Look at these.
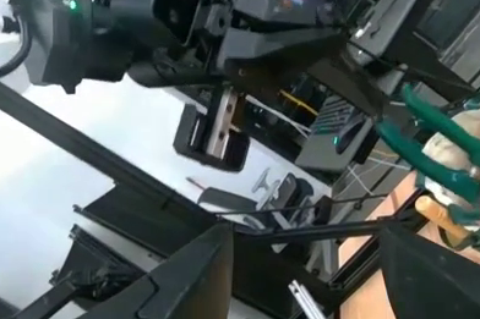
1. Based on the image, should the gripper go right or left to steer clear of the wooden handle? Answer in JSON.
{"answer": "left"}
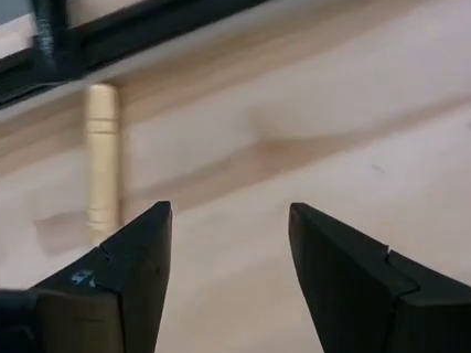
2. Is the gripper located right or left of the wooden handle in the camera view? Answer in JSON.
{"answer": "right"}
